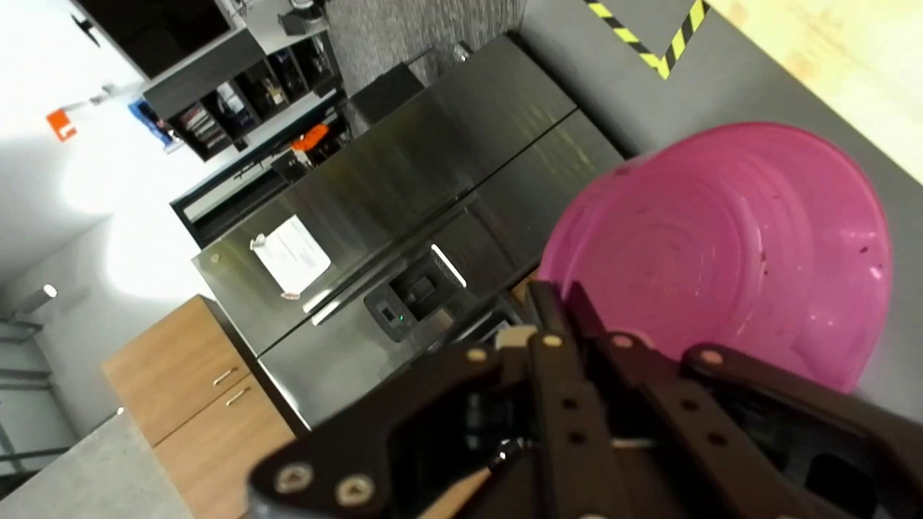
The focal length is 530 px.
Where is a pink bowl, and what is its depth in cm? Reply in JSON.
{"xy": [691, 245], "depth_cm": 19.8}
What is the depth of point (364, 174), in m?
2.285
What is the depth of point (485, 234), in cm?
225.1
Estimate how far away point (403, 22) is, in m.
3.711
